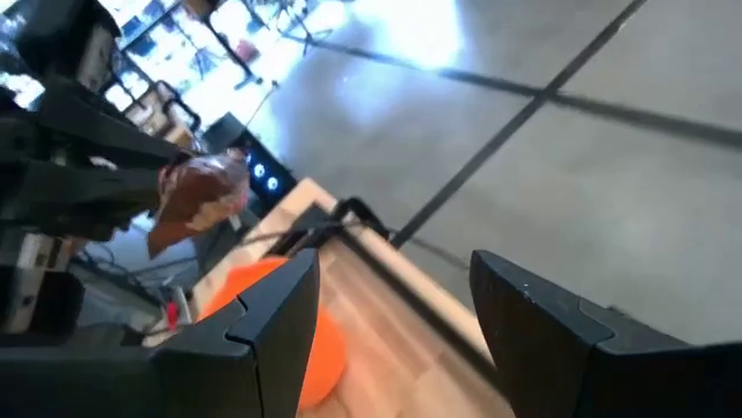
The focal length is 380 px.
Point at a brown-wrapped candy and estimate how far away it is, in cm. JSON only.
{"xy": [204, 185], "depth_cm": 15.9}
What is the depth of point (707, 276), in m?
1.03
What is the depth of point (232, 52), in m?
4.02
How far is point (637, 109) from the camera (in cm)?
147.9
